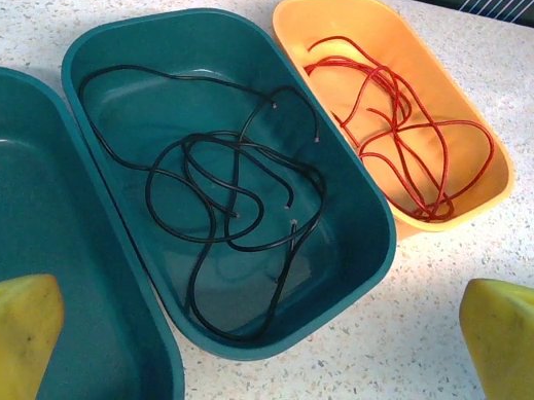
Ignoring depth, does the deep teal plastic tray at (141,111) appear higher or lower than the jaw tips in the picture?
The deep teal plastic tray at (141,111) is higher in the picture.
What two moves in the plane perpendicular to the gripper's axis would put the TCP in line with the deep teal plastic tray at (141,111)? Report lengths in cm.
Shift 9.8 cm to the left and 4.7 cm down.
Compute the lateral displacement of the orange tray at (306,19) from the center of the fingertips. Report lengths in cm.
From here, 4.4 cm to the right.
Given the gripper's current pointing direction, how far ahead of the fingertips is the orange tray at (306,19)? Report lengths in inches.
Estimated 13.9 in.
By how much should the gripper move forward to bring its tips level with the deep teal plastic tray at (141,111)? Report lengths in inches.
9.4 in more.
